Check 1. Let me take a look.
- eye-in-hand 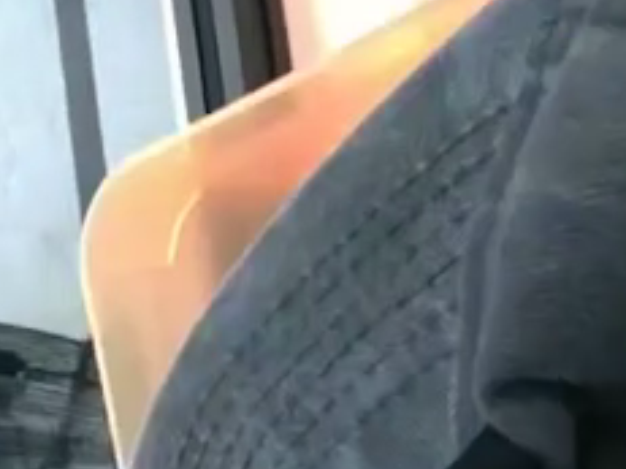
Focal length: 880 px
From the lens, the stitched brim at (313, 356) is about 12.1 centimetres away.
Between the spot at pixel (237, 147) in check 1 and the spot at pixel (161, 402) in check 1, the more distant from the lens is the spot at pixel (237, 147) in check 1.
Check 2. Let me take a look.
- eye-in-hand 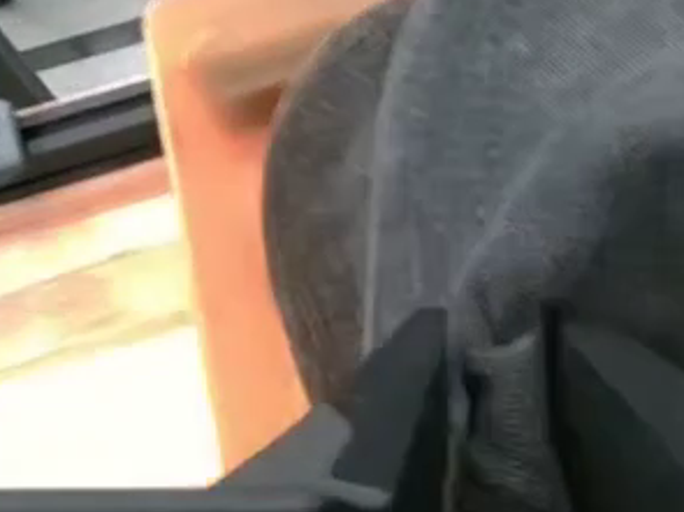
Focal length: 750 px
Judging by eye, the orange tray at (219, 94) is 23.1 centimetres from the camera.
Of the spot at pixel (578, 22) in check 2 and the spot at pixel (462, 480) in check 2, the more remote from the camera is the spot at pixel (578, 22) in check 2.
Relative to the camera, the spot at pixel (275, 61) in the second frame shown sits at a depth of 23.1 centimetres.
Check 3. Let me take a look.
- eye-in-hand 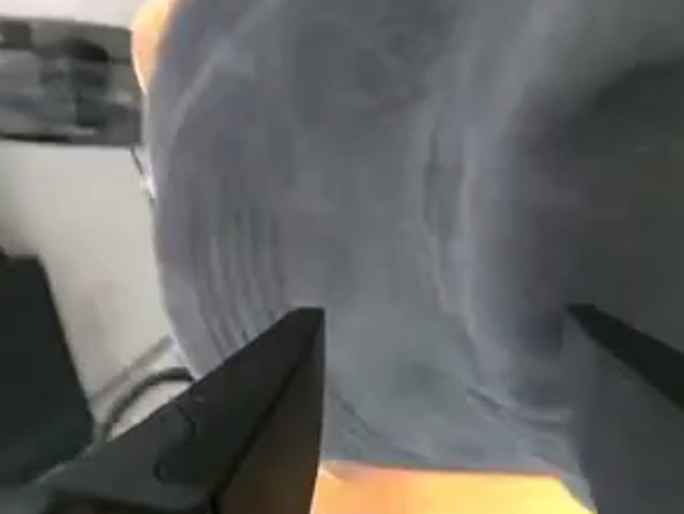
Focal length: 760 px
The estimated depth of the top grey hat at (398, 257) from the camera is 14.0 centimetres.
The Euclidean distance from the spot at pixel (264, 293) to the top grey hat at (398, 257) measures 3.7 centimetres.
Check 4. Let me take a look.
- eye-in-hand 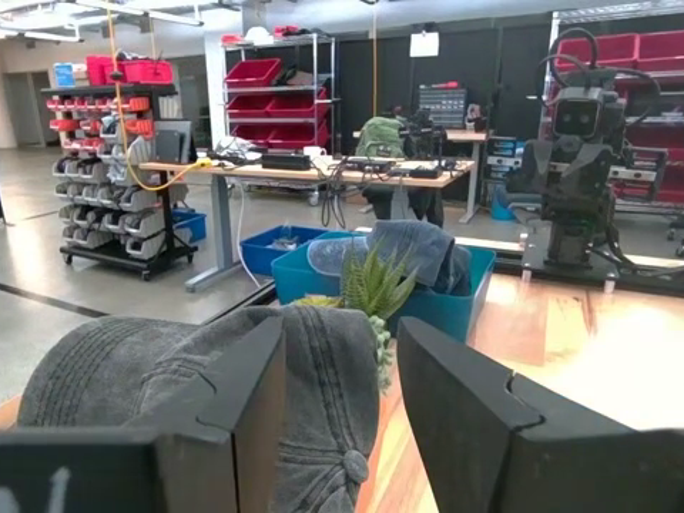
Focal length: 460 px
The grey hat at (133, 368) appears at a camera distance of 25.9 centimetres.
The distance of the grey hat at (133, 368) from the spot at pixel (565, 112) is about 54.2 centimetres.
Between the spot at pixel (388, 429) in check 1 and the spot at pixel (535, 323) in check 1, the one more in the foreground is the spot at pixel (535, 323) in check 1.
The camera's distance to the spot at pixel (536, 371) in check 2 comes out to 9.1 centimetres.
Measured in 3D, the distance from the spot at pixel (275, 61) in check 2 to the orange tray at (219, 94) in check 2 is 1.9 centimetres.
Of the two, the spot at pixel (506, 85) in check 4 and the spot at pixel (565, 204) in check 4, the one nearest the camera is the spot at pixel (565, 204) in check 4.
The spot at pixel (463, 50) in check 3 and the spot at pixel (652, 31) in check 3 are 3.5 centimetres apart.
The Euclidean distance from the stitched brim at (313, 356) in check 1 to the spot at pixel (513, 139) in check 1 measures 4.0 centimetres.
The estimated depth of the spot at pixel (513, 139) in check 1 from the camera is 10.6 centimetres.
